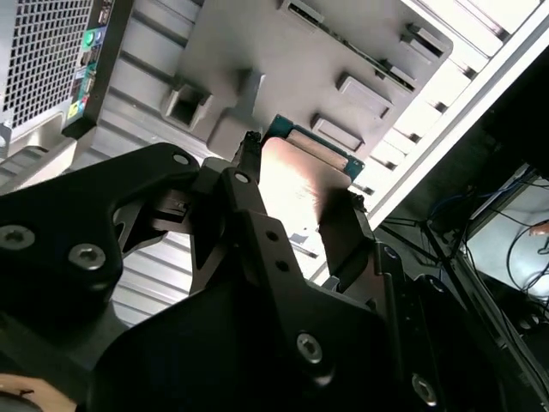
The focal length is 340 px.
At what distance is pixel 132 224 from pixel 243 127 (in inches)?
5.30

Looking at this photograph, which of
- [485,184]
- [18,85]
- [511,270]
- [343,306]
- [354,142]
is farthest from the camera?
[511,270]

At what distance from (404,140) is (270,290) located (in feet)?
1.137

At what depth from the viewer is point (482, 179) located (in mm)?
1219

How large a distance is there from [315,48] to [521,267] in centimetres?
153.4

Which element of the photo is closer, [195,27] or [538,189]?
[195,27]

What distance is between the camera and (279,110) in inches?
13.76

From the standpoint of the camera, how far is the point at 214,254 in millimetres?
98

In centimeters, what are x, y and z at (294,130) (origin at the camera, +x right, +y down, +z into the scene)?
(0.9, -3.0, 13.7)

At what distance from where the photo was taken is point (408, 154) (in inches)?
15.03

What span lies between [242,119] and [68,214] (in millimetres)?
158

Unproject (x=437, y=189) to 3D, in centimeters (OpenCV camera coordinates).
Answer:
(65.0, -6.0, 134.3)

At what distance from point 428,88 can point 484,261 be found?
4.328 ft

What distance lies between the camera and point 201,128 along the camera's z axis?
0.363 meters

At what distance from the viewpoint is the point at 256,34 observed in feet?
1.022

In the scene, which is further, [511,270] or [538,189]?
[511,270]

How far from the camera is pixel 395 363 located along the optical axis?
0.229 ft

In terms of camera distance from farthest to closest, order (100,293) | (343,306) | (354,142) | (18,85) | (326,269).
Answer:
(326,269)
(354,142)
(18,85)
(343,306)
(100,293)

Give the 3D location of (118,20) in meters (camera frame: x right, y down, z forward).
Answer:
(-0.135, -0.162, 0.295)

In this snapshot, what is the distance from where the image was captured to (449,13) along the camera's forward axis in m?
0.302

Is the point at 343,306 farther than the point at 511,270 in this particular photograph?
No

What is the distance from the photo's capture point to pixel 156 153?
0.102 m

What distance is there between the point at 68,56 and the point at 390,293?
28.7 cm
